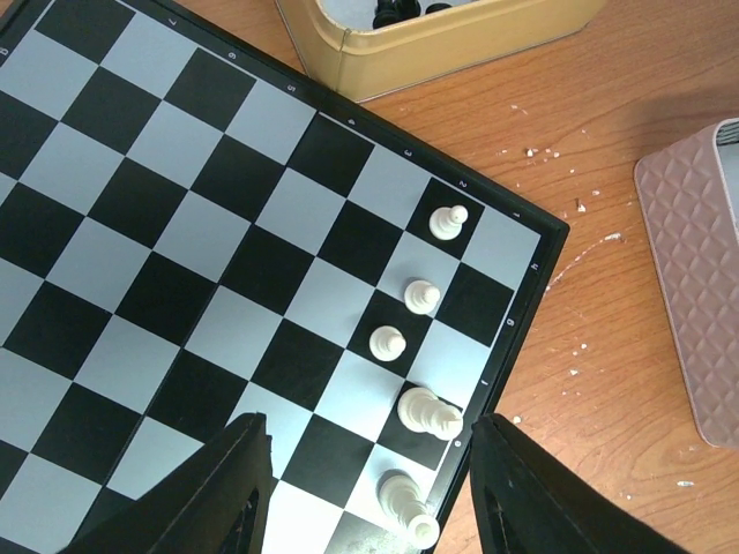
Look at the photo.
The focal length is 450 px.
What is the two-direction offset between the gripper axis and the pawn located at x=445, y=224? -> right by 3.5 cm / up by 0.5 cm
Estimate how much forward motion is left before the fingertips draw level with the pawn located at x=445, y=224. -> 13.4 cm
